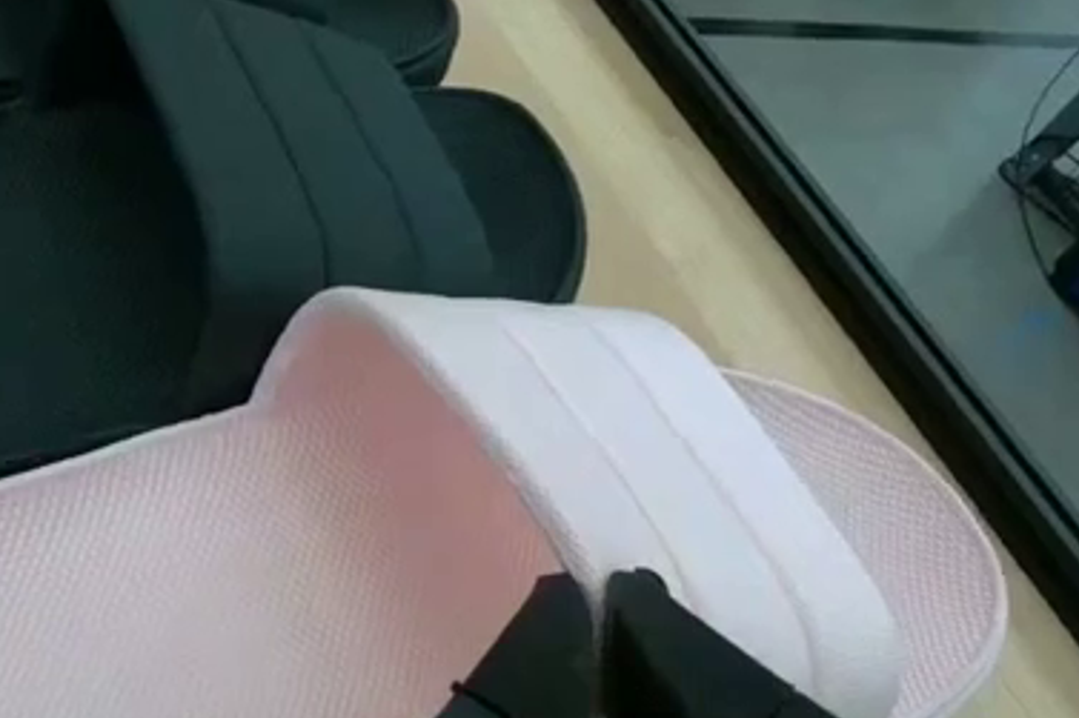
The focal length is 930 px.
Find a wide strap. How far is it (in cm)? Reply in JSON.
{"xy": [659, 487], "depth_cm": 13.4}
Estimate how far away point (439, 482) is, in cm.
15.1
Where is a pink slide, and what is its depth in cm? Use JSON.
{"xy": [170, 622], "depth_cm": 14.9}
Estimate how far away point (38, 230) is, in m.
0.180
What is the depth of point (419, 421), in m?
0.151
